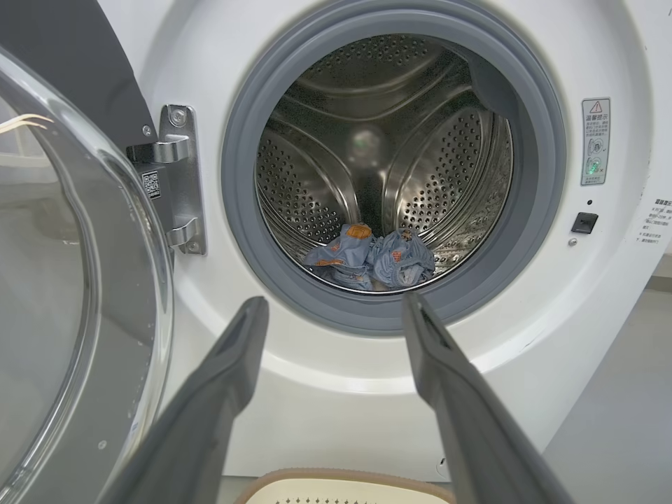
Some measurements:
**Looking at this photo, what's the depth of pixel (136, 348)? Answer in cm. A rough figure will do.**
It's roughly 20 cm from the lens.

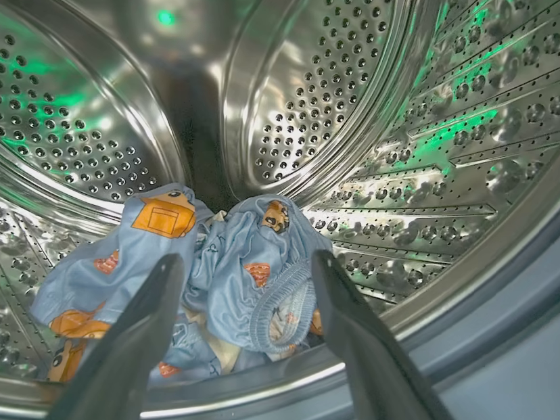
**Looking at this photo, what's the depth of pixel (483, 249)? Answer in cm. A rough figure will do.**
It's roughly 16 cm from the lens.

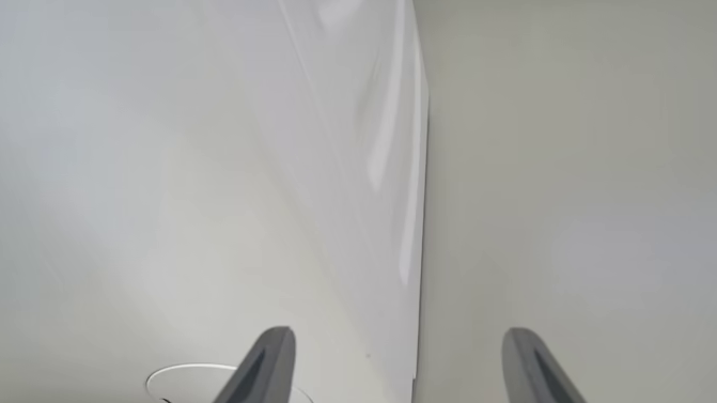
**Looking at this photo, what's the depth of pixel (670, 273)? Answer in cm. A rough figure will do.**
It's roughly 39 cm from the lens.

